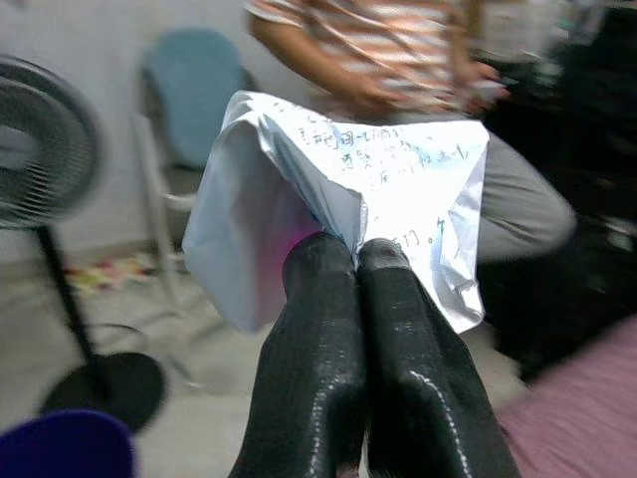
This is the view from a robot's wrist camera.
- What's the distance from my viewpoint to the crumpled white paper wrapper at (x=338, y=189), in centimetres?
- 9.9 centimetres
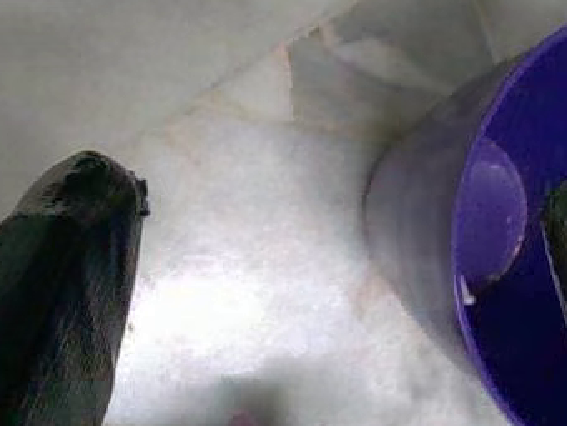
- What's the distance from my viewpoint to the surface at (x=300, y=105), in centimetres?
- 62.7 centimetres
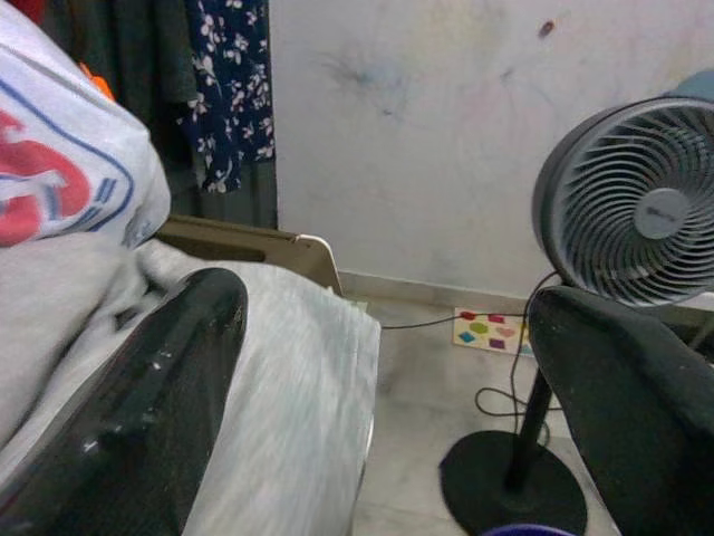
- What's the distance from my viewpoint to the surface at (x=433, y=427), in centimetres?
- 107.0 centimetres
